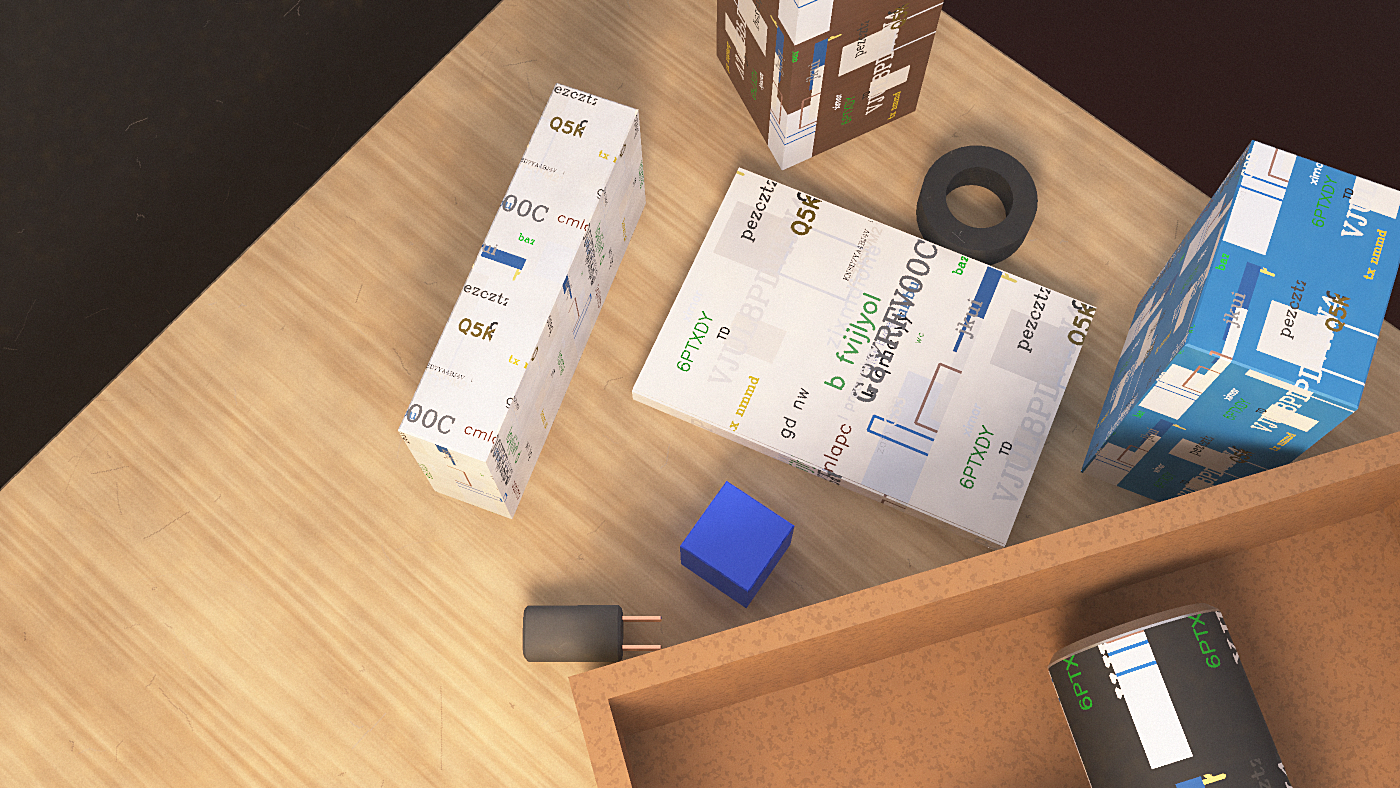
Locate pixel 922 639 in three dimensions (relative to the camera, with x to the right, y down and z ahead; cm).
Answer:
(9.4, 10.4, 65.9)

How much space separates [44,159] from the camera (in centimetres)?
79.0

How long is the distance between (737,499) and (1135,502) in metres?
0.186

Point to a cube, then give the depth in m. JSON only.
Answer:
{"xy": [736, 544], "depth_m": 0.666}

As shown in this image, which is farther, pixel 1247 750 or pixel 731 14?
pixel 731 14

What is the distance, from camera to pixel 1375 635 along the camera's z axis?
68.5 cm

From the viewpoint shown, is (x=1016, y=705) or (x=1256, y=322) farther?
(x=1016, y=705)

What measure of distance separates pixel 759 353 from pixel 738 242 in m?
0.057

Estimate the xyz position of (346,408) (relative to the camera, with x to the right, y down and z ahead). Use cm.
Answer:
(-16.4, 0.7, 72.4)

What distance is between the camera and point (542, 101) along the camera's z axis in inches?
30.55

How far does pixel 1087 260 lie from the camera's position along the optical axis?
29.41 inches

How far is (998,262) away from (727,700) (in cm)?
25.0

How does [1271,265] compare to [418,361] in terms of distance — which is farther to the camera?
[418,361]

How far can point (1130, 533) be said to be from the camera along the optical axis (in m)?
0.580

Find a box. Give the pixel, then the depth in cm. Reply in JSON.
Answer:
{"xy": [529, 303], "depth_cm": 64.0}

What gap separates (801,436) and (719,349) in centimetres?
5.6

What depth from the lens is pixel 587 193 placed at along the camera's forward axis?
0.657 metres

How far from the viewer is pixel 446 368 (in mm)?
631

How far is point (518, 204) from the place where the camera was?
65.5 cm
